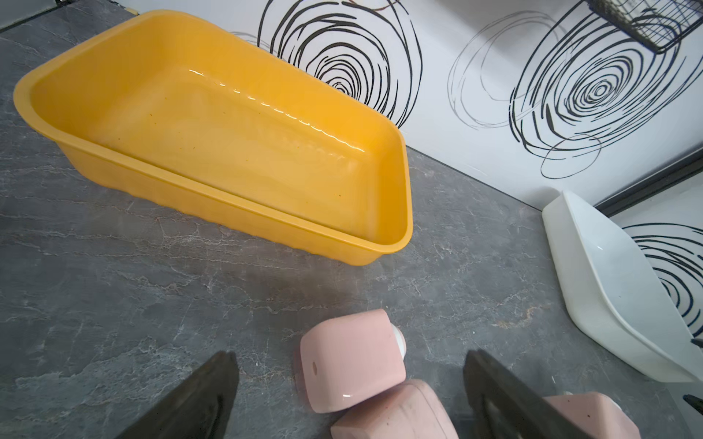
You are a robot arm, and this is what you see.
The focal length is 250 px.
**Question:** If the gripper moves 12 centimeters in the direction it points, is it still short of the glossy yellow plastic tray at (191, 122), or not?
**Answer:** Yes.

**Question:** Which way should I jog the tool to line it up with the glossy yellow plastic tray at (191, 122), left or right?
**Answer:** Left, I think.

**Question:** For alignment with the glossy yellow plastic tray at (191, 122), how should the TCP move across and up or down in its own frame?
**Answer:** It's 20.0 centimeters left and 5.2 centimeters up in the gripper's frame.

